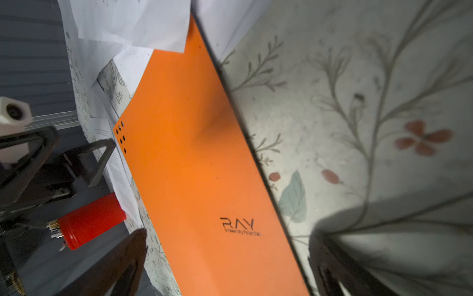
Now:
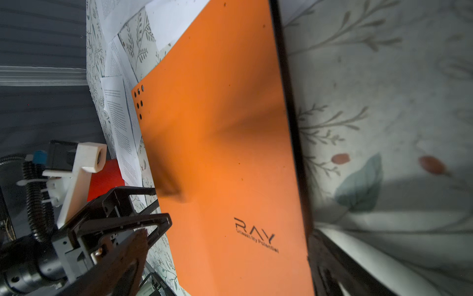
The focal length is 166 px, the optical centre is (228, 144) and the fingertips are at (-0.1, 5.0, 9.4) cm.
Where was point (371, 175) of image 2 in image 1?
[297, 188]
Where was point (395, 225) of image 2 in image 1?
[323, 228]
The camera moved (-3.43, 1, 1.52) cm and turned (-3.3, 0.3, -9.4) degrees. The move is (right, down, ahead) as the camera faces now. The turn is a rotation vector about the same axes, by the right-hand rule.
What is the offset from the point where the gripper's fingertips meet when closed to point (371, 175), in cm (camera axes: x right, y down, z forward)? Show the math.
Match in image 1: (297, 188)
Lens distortion: small
Without the rotation = (297, 188) rotated by (3.3, -0.3, 9.4) degrees = (288, 188)
Parallax in x = 288 - 371 = -83 px
Pixels from centre = 288 - 228 = 60 px
Depth = (focal length * move right - pixels from centre * move ahead) / parallax = (166 * (-3.43) - 60 * 1.52) / (-83) = (-569.38 - 91.2) / (-83) = -660.58 / (-83) = 8.0 cm
Right of the camera = (x - centre x) * depth / focal length = (371 - 228) * 8.0 / 166 = 6.9 cm
Down from the camera = (y - centre y) * depth / focal length = (175 - 144) * 8.0 / 166 = 1.5 cm
From the fingertips = (right, down, depth) - fingertips = (6.9, 1.5, 8.0) - (-0.1, 5.0, 9.4) = (7.0, -3.5, -1.4) cm
Between the fingers? no
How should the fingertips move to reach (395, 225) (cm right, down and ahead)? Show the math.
Match in image 1: (323, 228)
Lens distortion: small
Without the rotation = (323, 228) rotated by (3.3, -0.3, 9.4) degrees = (305, 230)
Parallax in x = 305 - 395 = -90 px
Pixels from centre = 305 - 228 = 77 px
Depth = (focal length * move right - pixels from centre * move ahead) / parallax = (166 * (-3.43) - 77 * 1.52) / (-90) = (-569.38 - 117.04) / (-90) = -686.42 / (-90) = 7.6 cm
Right of the camera: about 7.7 cm
Down from the camera: about 3.5 cm
From the fingertips = (right, down, depth) - fingertips = (7.7, 3.5, 7.6) - (-0.1, 5.0, 9.4) = (7.8, -1.5, -1.8) cm
Between the fingers? no
